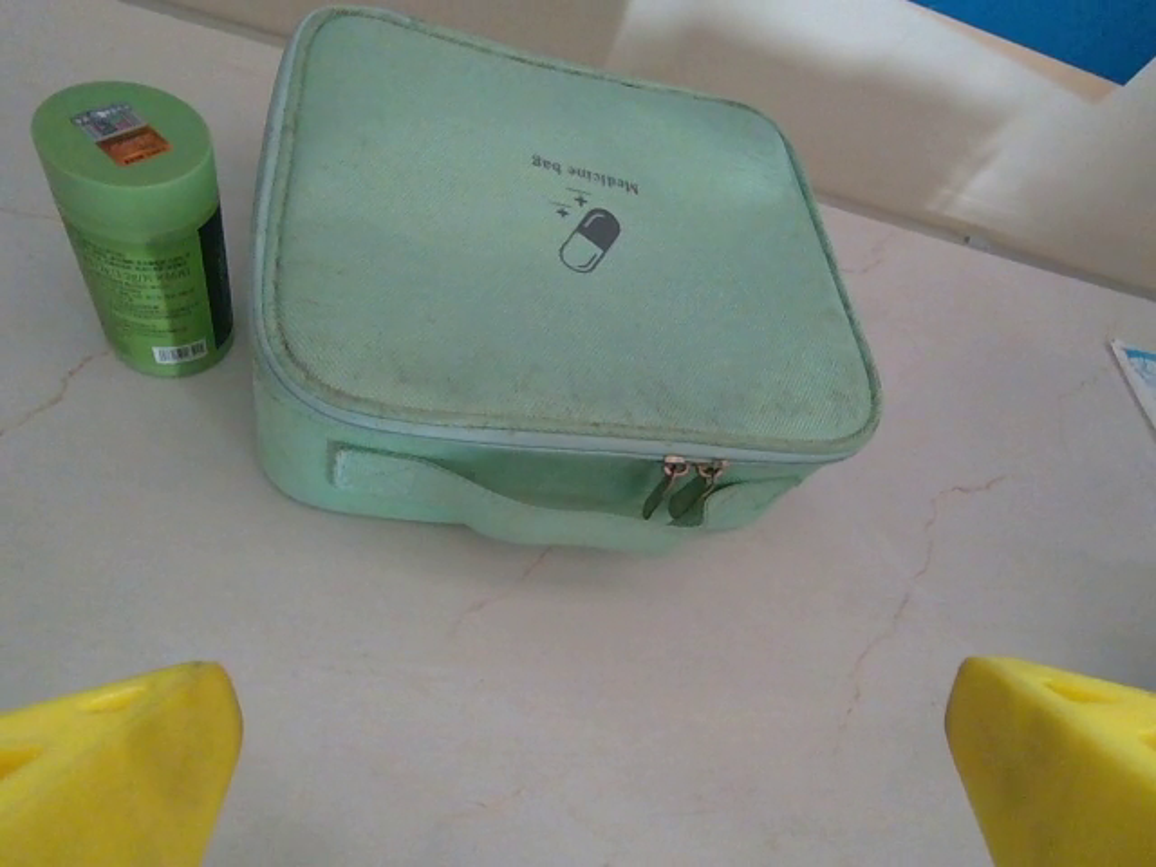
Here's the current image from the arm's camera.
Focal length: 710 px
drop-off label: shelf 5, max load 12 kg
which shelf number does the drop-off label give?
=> The label says shelf 5.
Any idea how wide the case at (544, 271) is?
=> Roughly 25.2 cm.
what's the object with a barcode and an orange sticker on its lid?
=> A green canister
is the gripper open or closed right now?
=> Open, jaws wide apart
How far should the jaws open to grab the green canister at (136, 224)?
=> Roughly 5.0 cm.
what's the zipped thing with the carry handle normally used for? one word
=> Storage
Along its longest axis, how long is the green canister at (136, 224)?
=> Roughly 11.3 cm.
